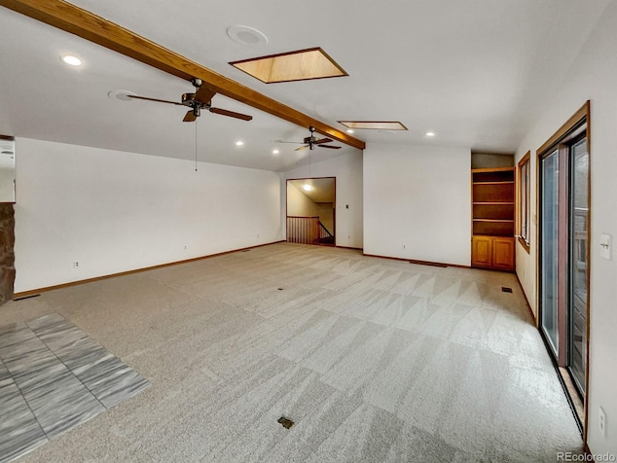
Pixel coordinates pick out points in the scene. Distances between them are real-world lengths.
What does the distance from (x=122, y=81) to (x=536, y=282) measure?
519 centimetres

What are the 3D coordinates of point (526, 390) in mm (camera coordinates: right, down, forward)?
(1679, 1229, 2102)

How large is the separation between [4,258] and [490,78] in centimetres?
660

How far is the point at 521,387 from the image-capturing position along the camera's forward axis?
2136 millimetres

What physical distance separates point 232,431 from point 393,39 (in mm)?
2865

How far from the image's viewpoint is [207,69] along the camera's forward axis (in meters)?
2.88

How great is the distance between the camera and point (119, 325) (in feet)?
10.7

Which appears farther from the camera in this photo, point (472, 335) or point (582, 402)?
point (472, 335)

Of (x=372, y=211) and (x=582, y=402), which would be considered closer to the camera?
(x=582, y=402)

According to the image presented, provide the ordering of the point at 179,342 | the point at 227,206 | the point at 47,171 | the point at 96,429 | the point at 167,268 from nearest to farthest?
1. the point at 96,429
2. the point at 179,342
3. the point at 47,171
4. the point at 167,268
5. the point at 227,206

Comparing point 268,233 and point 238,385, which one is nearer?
point 238,385

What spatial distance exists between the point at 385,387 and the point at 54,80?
435 centimetres

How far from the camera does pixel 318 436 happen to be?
1701 millimetres

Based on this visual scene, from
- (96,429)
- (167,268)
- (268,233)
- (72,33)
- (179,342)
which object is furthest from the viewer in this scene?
(268,233)

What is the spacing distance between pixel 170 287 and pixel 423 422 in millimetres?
4295

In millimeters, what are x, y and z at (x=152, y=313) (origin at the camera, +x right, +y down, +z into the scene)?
(-2067, 1087, 3597)

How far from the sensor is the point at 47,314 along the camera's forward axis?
363 cm

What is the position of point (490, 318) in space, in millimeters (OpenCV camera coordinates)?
(2249, 1074, 3356)

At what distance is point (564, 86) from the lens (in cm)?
211

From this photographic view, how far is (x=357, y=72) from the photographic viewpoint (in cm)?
257

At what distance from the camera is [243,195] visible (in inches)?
319

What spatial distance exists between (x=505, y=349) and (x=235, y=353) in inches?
104

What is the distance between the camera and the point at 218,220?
7432 mm
